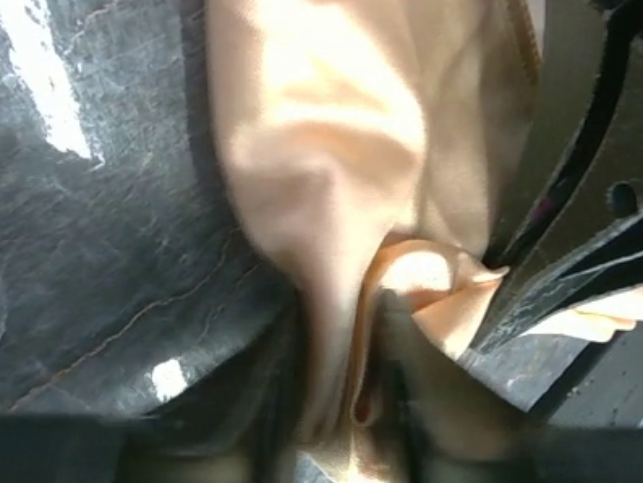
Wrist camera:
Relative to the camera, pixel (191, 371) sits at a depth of 14.2 centimeters.
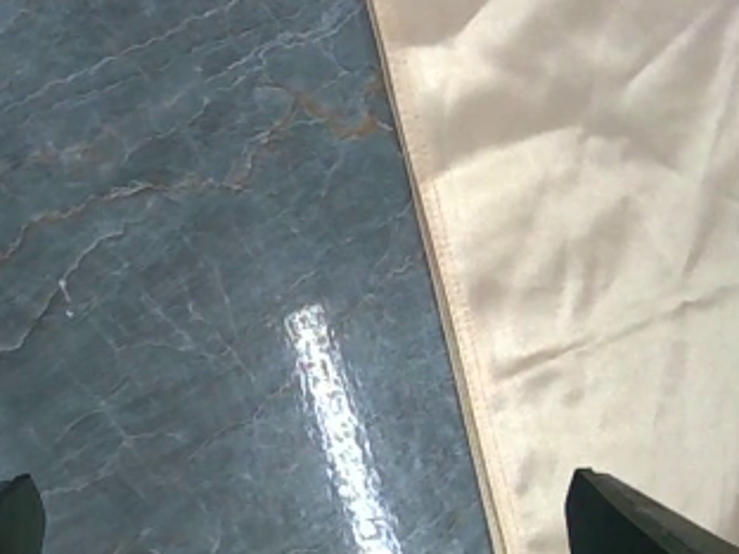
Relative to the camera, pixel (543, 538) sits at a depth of 35.0 centimeters.
